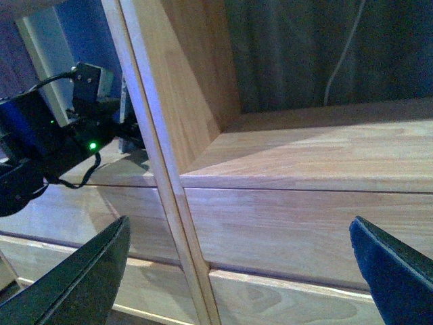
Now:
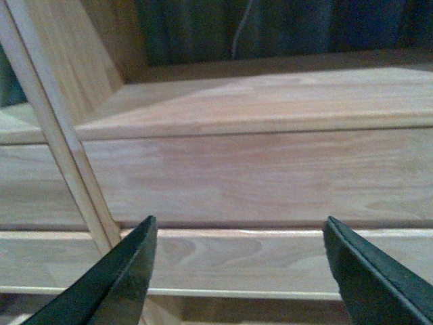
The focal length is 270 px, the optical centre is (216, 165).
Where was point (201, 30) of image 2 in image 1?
[292, 77]
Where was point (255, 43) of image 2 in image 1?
[349, 87]
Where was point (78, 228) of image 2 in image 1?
[172, 262]
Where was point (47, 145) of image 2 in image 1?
[156, 189]
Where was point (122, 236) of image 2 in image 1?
[210, 276]
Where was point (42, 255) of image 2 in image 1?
[140, 281]
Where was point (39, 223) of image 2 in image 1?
[142, 253]
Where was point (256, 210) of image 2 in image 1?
[350, 270]
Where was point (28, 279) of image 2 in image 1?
[126, 301]
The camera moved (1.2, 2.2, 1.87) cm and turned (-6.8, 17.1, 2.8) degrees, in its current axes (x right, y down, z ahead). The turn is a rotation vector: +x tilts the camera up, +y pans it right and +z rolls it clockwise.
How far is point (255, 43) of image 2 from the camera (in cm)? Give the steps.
In image 1: (349, 87)
Lens distortion: small
Corrected for the turn = (349, 87) rotated by (6.8, -17.1, -2.8) degrees = (258, 56)
Parallax in y = 56 − 43 = 13 px
Pixels from centre = 56 − 165 = -109 px
Depth = (focal length × move down − pixels from centre × move ahead) ÷ parallax = (270 × 2.2 − (-109) × 1.87) ÷ 13 = (594 − (-203.83)) ÷ 13 = 797.83 ÷ 13 = 61.4 cm
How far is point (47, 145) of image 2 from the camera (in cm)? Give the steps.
In image 1: (156, 189)
Lens distortion: small
Corrected for the turn = (156, 189) rotated by (6.8, -17.1, -2.8) degrees = (64, 163)
Parallax in y = 163 − 145 = 18 px
Pixels from centre = 163 − 165 = -2 px
Depth = (focal length × move down − pixels from centre × move ahead) ÷ parallax = (270 × 2.2 − (-2) × 1.87) ÷ 18 = (594 − (-3.74)) ÷ 18 = 597.74 ÷ 18 = 33.2 cm
